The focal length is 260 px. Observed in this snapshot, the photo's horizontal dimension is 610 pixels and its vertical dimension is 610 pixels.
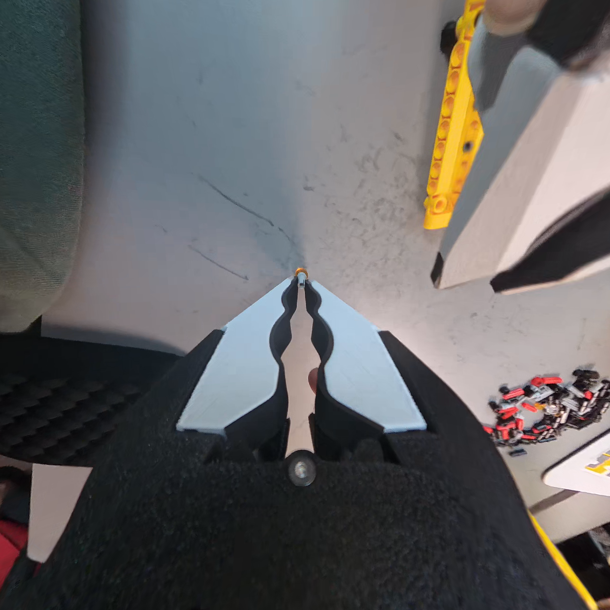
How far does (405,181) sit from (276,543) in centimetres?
15.1

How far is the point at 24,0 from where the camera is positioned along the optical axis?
77 mm

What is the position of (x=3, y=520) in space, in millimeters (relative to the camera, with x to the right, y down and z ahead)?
(-843, 601, 715)

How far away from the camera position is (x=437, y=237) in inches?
5.96

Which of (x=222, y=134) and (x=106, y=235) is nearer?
(x=222, y=134)

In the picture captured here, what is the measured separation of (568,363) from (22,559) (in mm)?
1128

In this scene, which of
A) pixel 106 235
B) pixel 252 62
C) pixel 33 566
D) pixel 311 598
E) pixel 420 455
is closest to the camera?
pixel 311 598

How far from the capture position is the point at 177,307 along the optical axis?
0.166m

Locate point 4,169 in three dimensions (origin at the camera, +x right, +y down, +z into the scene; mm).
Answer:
(-103, -46, 88)

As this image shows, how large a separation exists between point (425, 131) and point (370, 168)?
0.097 ft

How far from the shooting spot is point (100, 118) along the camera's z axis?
115mm

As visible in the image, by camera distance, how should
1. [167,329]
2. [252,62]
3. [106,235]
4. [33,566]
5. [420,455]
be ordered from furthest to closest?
[33,566] → [167,329] → [106,235] → [252,62] → [420,455]

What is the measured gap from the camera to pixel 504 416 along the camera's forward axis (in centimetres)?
23.8

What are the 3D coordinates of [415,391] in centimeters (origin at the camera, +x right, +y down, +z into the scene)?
(3.1, 2.4, 7.2)

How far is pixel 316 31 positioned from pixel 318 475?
0.509 ft

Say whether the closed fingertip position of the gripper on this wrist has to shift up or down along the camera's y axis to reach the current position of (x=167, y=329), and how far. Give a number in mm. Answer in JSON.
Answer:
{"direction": "down", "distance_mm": 31}

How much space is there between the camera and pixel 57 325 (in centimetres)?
16.7

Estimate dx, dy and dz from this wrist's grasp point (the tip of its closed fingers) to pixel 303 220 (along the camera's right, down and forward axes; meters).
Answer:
(-0.001, -0.033, -0.010)

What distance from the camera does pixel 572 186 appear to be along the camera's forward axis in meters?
0.049

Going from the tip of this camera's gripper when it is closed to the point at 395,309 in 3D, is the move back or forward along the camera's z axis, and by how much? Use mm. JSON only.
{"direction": "forward", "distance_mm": 23}

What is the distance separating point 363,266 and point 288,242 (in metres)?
0.049

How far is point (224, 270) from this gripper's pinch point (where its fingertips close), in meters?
0.049

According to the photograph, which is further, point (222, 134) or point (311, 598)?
point (222, 134)

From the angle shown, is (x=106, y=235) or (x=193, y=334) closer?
(x=106, y=235)

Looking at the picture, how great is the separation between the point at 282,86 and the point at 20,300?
0.161 metres

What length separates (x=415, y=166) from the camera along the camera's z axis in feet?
0.431

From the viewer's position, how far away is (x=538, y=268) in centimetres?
8.1
